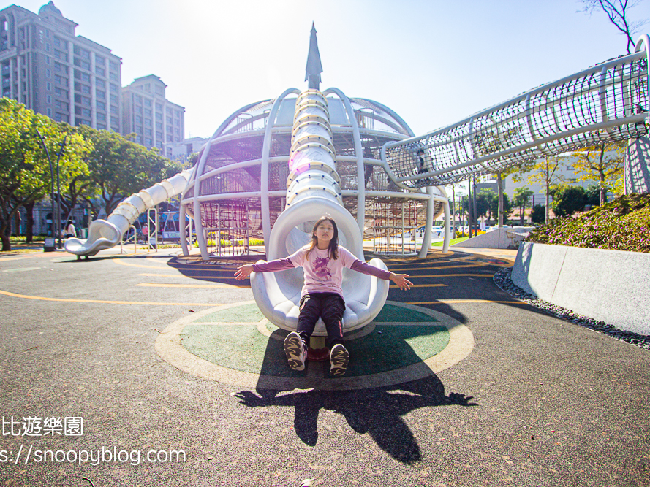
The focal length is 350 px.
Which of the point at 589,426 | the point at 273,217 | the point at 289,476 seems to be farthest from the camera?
the point at 273,217

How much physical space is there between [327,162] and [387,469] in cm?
656

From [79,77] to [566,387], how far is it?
88.9 metres

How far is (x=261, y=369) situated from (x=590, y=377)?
332cm

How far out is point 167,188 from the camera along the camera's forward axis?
22608mm

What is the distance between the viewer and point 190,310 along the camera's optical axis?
20.7ft

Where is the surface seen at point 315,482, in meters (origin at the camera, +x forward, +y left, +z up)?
(2.02, 0.06, -1.40)

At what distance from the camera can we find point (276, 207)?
1755cm

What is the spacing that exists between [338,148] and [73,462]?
16.0 m

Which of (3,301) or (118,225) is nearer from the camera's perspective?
(3,301)

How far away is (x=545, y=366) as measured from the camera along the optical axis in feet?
12.2

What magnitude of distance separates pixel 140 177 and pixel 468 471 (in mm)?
43835

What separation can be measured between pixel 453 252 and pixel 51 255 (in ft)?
77.3

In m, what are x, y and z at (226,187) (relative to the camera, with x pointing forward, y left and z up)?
(16.50, 4.71, 2.69)

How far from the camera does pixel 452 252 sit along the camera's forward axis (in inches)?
814

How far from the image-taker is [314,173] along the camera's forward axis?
7.21 metres

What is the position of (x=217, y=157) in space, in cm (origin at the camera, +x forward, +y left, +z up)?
(1800, 559, 450)

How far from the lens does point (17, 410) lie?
2774mm

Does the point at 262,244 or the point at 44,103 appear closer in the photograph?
the point at 262,244

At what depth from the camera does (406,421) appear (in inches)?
104

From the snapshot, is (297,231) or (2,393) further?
(297,231)

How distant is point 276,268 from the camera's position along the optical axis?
417 centimetres

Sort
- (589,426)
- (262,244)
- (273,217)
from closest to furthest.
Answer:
1. (589,426)
2. (273,217)
3. (262,244)
